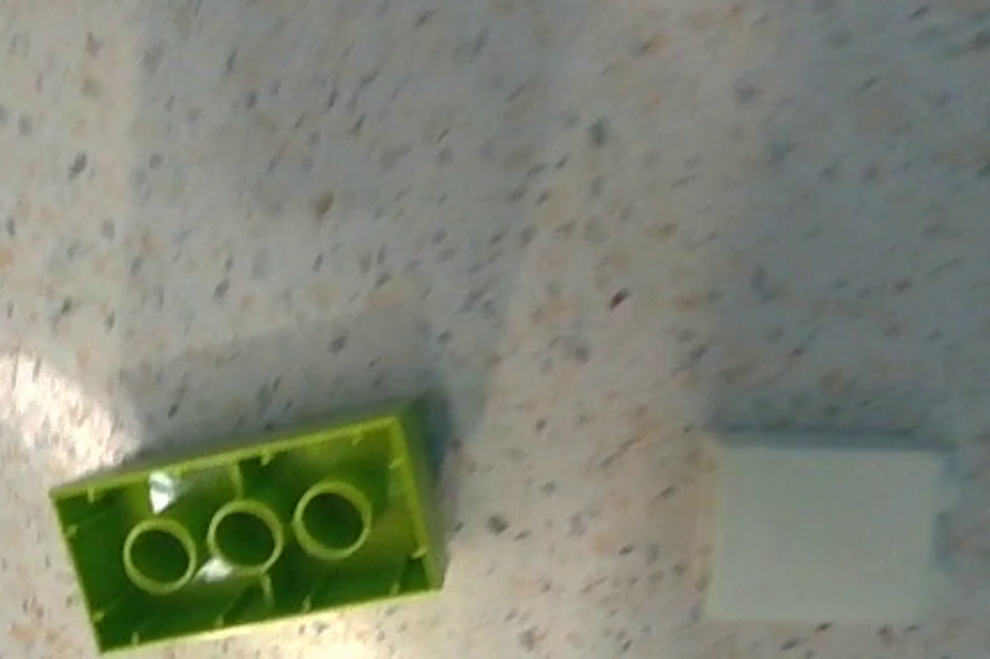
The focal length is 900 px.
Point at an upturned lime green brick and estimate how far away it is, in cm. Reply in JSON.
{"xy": [252, 531], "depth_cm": 16.1}
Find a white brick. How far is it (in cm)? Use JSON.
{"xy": [825, 531], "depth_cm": 15.5}
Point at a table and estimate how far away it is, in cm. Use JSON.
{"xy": [876, 97], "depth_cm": 15.6}
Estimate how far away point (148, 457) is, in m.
0.18
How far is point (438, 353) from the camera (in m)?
0.17
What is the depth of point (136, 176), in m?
0.17
